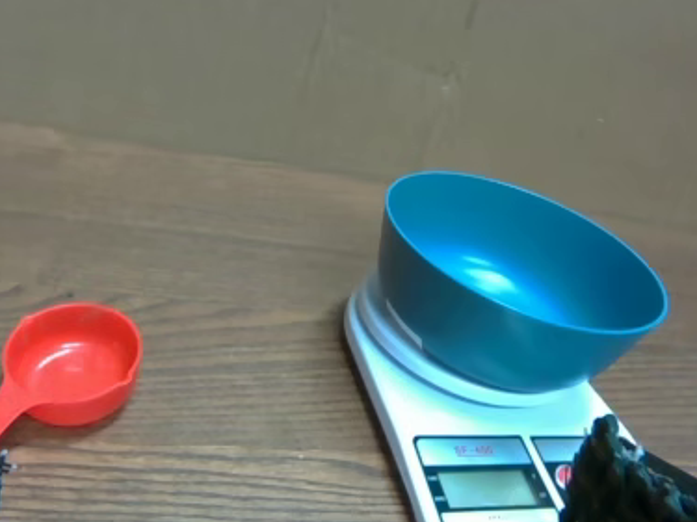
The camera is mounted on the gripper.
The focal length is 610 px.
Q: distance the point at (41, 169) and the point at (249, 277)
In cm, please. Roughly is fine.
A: 20cm
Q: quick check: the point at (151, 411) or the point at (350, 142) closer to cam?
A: The point at (151, 411)
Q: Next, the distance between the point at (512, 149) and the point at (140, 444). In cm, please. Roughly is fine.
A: 54cm
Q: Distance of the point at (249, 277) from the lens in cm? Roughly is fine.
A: 43cm
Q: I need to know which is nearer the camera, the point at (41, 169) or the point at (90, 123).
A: The point at (41, 169)
